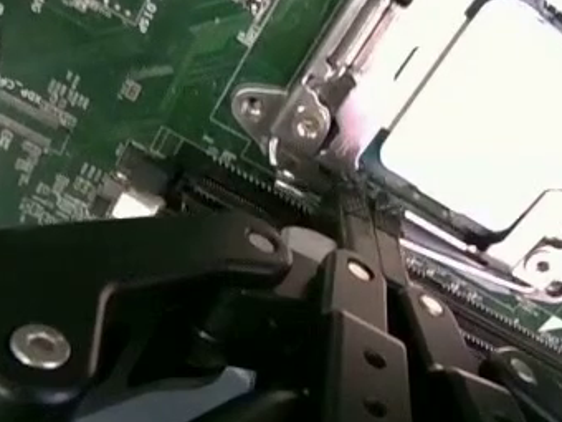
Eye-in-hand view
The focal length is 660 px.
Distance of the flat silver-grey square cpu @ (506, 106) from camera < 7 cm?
No

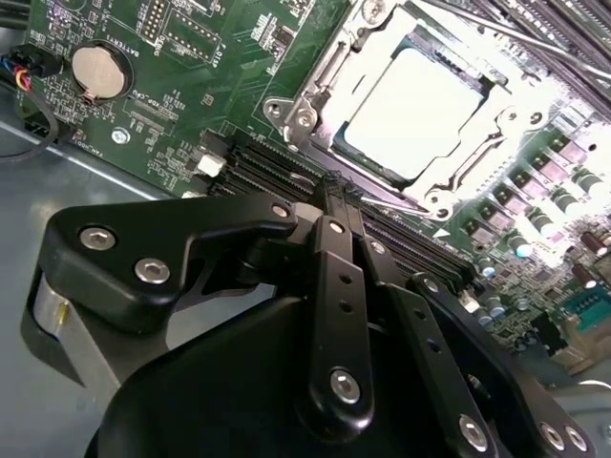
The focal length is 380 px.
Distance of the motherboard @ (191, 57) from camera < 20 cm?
Yes

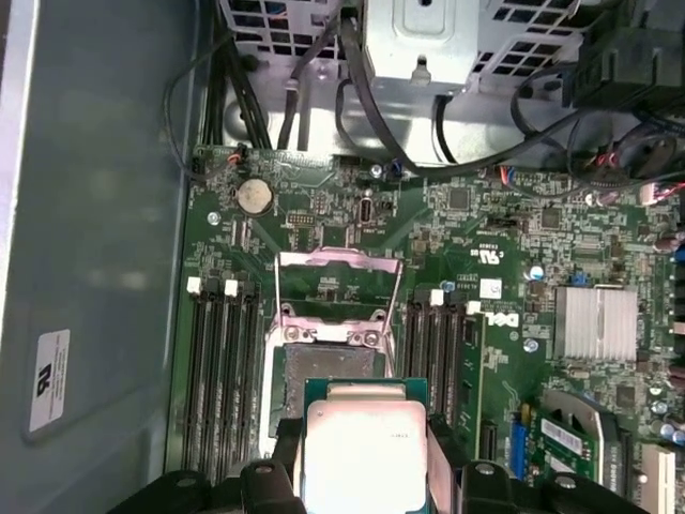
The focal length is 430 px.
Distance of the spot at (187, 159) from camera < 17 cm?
No

